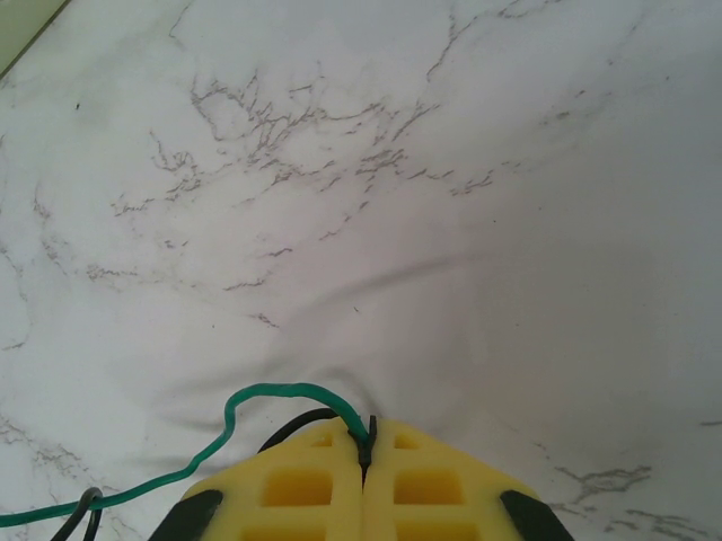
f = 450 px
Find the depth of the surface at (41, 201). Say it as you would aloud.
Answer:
twenty centimetres
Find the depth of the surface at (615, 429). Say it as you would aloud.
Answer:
nine centimetres
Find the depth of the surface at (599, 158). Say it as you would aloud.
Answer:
ten centimetres
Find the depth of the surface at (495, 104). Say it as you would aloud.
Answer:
eleven centimetres
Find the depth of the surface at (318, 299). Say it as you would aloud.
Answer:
thirteen centimetres
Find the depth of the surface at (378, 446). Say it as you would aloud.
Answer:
eight centimetres
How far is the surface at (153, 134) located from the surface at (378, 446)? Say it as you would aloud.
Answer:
fourteen centimetres
